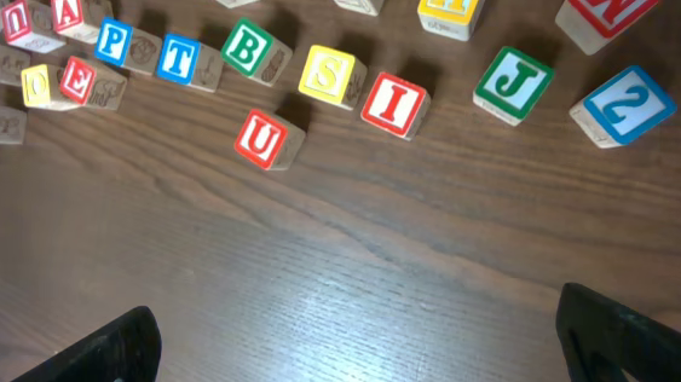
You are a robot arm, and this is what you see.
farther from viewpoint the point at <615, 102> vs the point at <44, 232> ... the point at <44, 232>
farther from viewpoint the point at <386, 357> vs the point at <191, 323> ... the point at <191, 323>
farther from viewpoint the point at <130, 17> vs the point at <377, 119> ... the point at <130, 17>
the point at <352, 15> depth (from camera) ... 26.0 centimeters
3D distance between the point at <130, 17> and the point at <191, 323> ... 25.4 centimeters
